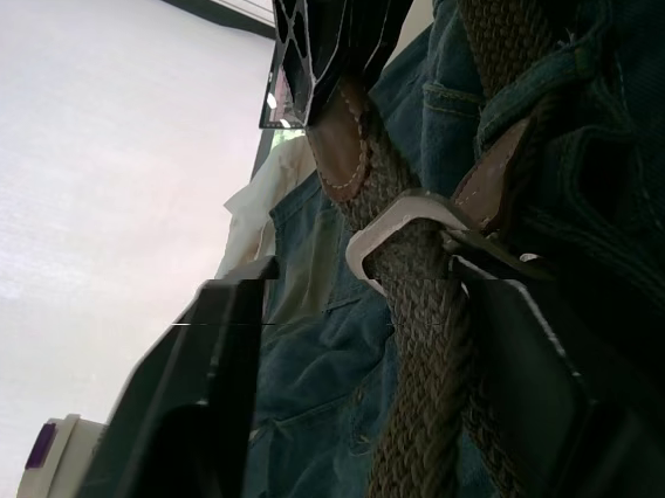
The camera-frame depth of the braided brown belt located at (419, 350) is 0.085 m.
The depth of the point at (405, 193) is 0.096 m.
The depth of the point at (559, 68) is 0.124 m.
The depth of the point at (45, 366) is 0.731 m.
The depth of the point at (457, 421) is 0.075 m.
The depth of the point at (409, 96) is 0.291 m.
